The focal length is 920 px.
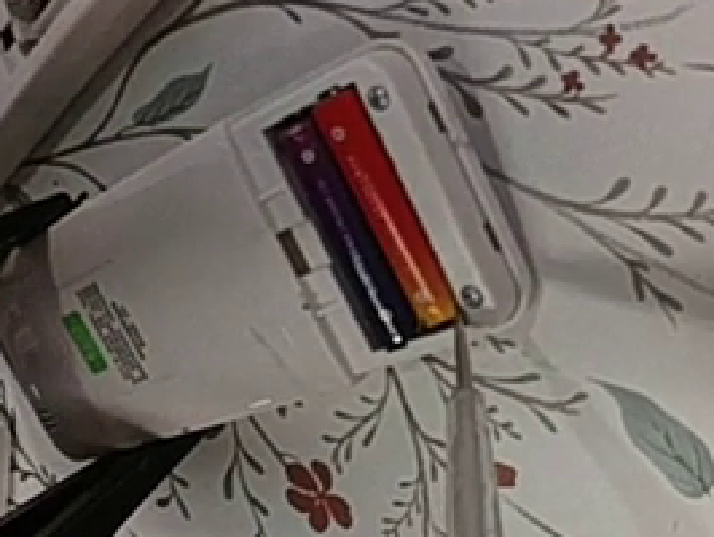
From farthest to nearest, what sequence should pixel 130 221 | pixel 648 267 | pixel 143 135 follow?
pixel 143 135 → pixel 130 221 → pixel 648 267

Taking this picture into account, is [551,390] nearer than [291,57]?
Yes

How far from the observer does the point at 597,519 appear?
0.521 feet

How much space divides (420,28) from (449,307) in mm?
52

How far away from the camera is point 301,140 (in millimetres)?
154

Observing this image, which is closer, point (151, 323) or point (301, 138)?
point (301, 138)

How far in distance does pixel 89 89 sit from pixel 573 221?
0.13m

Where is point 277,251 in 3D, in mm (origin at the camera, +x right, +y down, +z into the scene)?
(-14, -3, 163)

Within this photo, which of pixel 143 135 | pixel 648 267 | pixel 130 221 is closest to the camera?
pixel 648 267

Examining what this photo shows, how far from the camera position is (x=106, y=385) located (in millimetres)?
204

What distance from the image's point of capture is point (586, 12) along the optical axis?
0.474 ft

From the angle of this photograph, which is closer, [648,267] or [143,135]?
[648,267]

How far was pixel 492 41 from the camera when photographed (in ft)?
0.51

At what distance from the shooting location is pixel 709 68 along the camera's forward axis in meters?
0.13

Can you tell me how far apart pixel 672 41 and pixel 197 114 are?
4.21 inches

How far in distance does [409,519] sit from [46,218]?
10.2 centimetres

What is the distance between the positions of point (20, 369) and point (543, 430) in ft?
0.44

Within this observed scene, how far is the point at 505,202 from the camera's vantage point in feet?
0.52

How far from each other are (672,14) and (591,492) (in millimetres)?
85

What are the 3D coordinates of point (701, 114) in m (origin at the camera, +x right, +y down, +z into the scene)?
(0.053, -0.025, 0.136)

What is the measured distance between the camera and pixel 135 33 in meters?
0.21

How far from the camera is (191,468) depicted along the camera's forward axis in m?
0.23

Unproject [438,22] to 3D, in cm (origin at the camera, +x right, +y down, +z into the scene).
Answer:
(1.4, -4.4, 16.1)
